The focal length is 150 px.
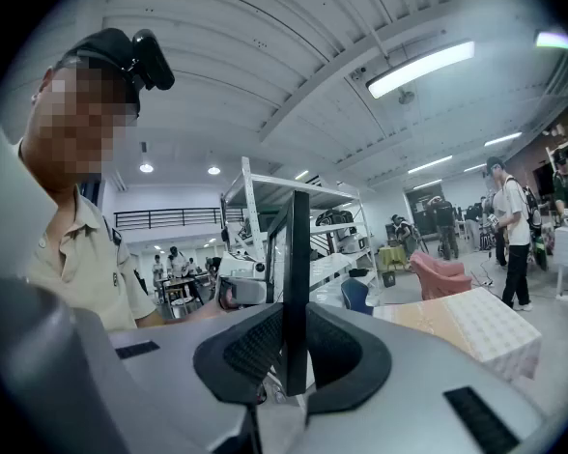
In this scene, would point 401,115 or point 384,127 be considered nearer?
point 401,115

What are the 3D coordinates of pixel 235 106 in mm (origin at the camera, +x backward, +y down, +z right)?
(-1371, -1359, -567)

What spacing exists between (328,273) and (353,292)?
16.57 inches

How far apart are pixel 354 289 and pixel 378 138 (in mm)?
2723

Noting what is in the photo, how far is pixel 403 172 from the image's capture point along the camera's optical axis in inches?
137.38

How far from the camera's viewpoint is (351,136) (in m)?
2.19

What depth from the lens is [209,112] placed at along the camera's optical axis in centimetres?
134.7

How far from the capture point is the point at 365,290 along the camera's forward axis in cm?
147.7

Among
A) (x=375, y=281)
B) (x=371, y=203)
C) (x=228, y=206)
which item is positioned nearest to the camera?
(x=228, y=206)

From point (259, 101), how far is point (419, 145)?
359.3cm

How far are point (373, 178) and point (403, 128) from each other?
248.6cm

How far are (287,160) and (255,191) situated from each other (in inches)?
49.52

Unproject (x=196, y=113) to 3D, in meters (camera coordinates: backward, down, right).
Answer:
(-1.300, -1.277, -0.996)

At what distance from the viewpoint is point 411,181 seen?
4.40 metres

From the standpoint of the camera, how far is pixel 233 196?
1.28 metres

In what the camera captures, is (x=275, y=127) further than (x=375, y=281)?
No

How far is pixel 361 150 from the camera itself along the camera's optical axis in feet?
8.53

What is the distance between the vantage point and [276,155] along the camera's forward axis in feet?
6.92

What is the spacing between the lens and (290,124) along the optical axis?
1.81 m

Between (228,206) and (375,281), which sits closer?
(228,206)

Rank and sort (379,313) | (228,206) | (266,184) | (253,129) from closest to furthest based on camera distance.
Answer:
(379,313) < (266,184) < (228,206) < (253,129)

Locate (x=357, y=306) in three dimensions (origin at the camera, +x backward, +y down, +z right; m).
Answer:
(-1.298, 0.838, 0.770)

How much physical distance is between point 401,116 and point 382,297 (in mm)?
3196
